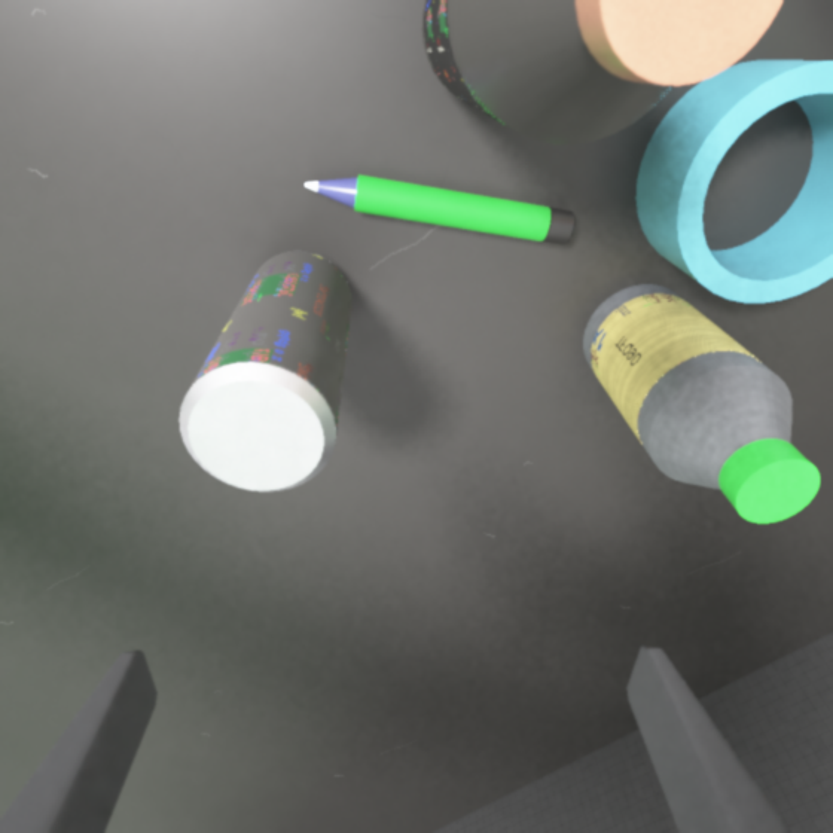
1. Would moving the gripper 21 cm in its pointing direction leave it still before the can?
no
2. Would moving the gripper 8 cm in its pointing direction leave it still before the bottle near (699,402)?
yes
3. Would moving the gripper 17 cm in its pointing direction leave it still before the marker?
yes
4. Would moving the gripper 4 cm in its pointing direction leave it still before the bottle near (558,70)?
yes
5. Would moving the gripper 30 cm in its pointing direction leave it still before the roll of tape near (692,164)?
no
6. Would moving the gripper 9.3 cm in its pointing direction leave it still before pixel (307,213)?
yes
7. To have my jaws aim straight at the can, which way in my camera view: up or down?
up
